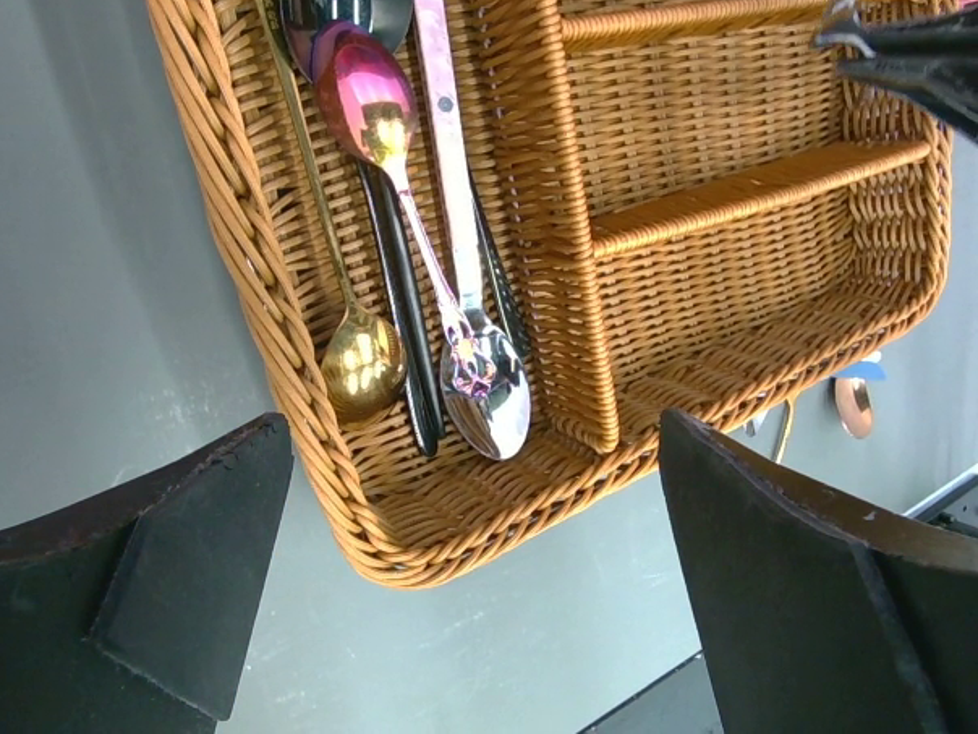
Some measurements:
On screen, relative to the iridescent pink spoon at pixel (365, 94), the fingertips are lower.
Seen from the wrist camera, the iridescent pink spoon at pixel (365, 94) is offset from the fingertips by 3.9 cm left.
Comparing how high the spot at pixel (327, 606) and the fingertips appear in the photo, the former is lower.
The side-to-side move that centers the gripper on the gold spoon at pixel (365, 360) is 4.4 cm left.
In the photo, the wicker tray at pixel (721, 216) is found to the right of the gripper.
